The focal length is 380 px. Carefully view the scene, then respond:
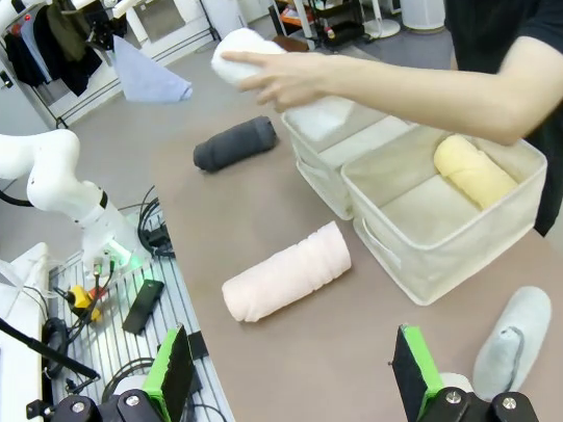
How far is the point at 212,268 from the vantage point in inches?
28.72

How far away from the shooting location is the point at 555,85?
0.37 metres

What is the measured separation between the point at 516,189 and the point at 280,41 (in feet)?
11.04

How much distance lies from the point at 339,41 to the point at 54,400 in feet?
10.20

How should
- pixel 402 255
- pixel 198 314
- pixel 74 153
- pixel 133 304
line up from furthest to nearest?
1. pixel 133 304
2. pixel 74 153
3. pixel 198 314
4. pixel 402 255

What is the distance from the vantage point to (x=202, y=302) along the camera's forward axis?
68.3cm

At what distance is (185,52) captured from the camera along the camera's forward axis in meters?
3.97

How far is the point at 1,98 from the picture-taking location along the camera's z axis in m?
3.24

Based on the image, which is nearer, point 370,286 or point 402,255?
point 402,255

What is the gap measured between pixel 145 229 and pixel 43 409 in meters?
0.58

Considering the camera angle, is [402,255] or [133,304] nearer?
[402,255]

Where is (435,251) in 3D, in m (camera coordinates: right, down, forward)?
(0.197, 0.050, 0.455)

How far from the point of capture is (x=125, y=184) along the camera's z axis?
8.715 ft

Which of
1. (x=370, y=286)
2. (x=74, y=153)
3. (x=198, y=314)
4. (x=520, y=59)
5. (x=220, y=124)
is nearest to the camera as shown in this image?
(x=520, y=59)

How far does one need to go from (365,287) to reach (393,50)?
2.76 metres

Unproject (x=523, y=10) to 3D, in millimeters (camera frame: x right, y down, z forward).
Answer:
(368, -314, 438)

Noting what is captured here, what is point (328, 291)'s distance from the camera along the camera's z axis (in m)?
0.62

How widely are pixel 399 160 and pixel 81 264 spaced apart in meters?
0.95

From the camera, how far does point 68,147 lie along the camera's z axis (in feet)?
2.62

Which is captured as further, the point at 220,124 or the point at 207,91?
the point at 207,91

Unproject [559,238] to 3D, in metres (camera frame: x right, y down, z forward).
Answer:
(1.270, 0.107, 1.403)

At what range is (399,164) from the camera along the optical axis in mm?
647

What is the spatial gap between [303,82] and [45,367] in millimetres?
985
